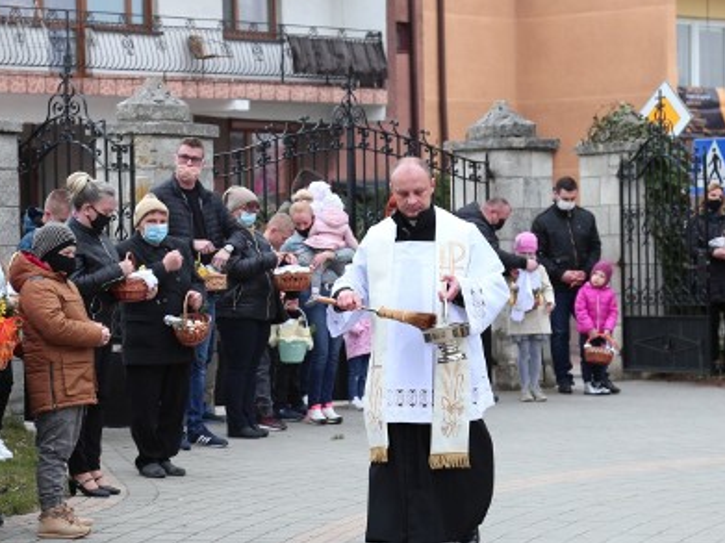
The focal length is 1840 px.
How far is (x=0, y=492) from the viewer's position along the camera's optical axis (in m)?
11.5

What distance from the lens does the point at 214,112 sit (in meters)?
30.6

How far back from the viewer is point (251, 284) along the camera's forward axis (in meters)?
14.4

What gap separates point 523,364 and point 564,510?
7015mm

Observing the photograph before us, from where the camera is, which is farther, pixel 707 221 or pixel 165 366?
pixel 707 221

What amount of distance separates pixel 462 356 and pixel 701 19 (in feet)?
92.4

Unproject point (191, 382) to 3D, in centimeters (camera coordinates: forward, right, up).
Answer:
(1436, -134, -87)

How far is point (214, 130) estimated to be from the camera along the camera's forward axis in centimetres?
1653

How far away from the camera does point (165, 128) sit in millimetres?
15795

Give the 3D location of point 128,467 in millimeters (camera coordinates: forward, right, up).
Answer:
(12938, -1650, -1388)

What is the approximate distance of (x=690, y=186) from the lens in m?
20.1

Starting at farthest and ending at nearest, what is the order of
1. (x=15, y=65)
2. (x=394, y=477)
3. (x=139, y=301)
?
(x=15, y=65) > (x=139, y=301) > (x=394, y=477)

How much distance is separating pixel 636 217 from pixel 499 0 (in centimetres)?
1480

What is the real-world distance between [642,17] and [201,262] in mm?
21314

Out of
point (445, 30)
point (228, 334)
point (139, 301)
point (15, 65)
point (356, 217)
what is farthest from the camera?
point (445, 30)

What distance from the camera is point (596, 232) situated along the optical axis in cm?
1844

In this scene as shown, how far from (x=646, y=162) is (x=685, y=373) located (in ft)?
7.63

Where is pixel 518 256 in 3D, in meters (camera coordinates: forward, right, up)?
(17.44, 1.48, 0.14)

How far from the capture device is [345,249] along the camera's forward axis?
15970 millimetres

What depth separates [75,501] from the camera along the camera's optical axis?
11397 millimetres

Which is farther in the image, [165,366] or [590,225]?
[590,225]

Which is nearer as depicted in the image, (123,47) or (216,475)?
(216,475)

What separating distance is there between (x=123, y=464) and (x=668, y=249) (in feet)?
28.4
